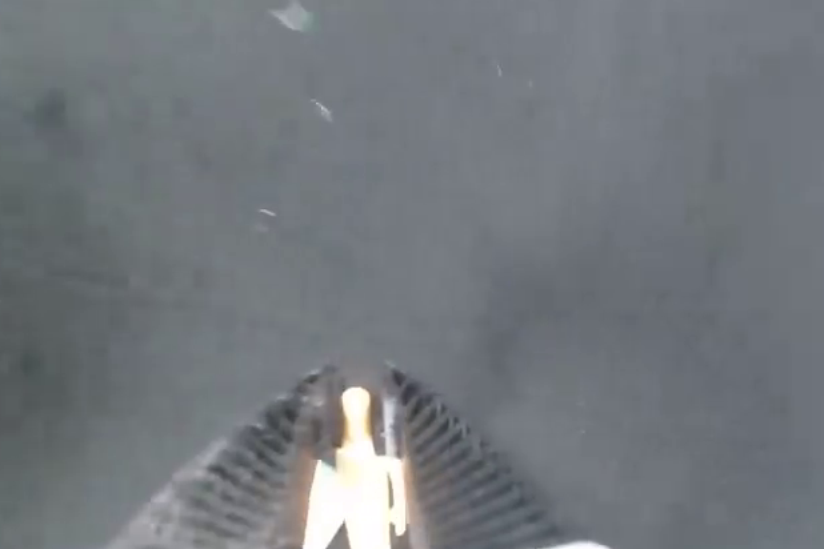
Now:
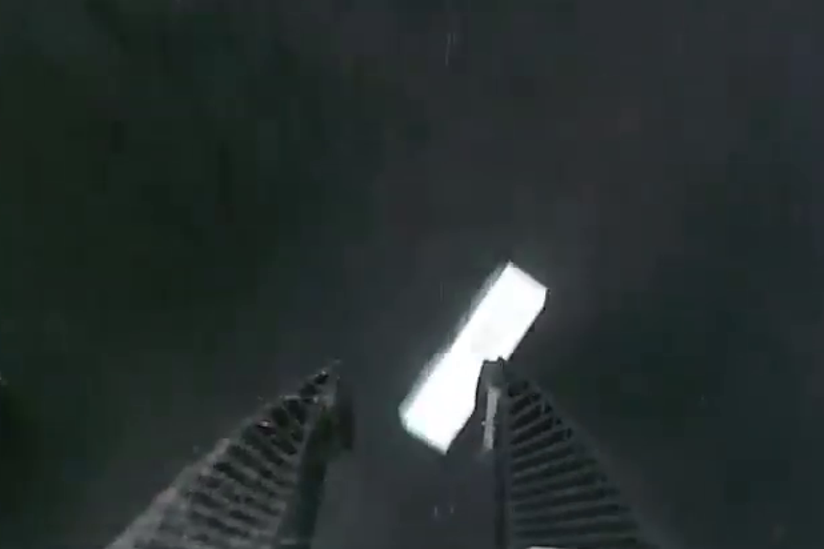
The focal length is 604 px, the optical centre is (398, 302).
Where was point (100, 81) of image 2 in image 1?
out of view
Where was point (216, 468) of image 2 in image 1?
on the gripper
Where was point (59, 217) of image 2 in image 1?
out of view
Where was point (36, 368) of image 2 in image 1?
out of view
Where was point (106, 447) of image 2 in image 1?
out of view
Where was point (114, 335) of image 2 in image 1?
out of view
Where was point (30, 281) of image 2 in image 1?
out of view
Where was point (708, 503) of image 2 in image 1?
out of view
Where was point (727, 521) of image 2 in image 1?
out of view
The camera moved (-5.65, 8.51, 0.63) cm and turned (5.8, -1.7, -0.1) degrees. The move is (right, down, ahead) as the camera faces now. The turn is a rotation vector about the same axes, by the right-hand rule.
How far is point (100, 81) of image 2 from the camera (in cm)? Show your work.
Same point in image 1: out of view, so can't triangulate
Depth ≈ 19.3 cm
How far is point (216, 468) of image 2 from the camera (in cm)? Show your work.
Same point in image 1: it moves with the camera, so can't triangulate
Depth ≈ 10.1 cm
